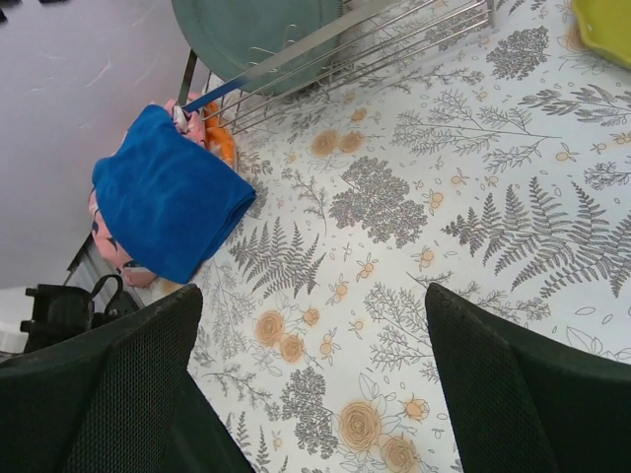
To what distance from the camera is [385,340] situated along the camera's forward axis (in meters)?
0.354

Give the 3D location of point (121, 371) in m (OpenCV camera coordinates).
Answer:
(-0.044, 0.030, 0.088)

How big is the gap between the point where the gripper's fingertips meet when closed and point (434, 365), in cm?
21.7

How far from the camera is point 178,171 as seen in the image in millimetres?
528

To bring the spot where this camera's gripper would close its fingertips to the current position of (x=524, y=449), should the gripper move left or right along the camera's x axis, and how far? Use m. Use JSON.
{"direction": "right", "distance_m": 0.044}

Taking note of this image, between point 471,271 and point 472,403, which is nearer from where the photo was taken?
point 472,403

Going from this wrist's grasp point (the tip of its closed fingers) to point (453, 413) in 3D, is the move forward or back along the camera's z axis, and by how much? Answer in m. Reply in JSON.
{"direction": "back", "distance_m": 0.032}

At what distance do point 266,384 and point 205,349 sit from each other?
11.2 centimetres

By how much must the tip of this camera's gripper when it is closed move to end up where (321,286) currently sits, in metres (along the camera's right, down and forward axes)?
(0.008, 0.029, 0.266)

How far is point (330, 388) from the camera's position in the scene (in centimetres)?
36.6

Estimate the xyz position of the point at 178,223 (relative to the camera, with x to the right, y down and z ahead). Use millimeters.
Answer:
(-185, -24, 522)

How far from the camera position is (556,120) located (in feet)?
1.108

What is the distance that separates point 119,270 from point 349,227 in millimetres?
376

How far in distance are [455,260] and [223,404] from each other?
29.6 cm

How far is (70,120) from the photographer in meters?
0.664

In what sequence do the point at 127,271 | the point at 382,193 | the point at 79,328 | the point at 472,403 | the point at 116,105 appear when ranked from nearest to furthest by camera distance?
the point at 472,403
the point at 382,193
the point at 79,328
the point at 127,271
the point at 116,105

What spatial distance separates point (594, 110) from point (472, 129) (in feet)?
0.323

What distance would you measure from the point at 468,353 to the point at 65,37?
75.9cm

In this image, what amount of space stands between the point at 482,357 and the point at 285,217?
15.76 inches

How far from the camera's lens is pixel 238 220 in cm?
53.0

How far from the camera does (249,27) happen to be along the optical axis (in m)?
0.494

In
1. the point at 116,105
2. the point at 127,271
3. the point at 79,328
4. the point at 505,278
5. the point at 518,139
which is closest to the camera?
the point at 505,278

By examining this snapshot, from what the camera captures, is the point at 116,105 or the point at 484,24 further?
the point at 116,105

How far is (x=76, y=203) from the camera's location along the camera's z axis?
28.64 inches

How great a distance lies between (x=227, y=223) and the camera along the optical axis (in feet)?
1.727

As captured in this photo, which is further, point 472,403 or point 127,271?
point 127,271

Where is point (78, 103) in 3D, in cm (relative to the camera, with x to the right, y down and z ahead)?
(-40.9, -23.6, 66.0)
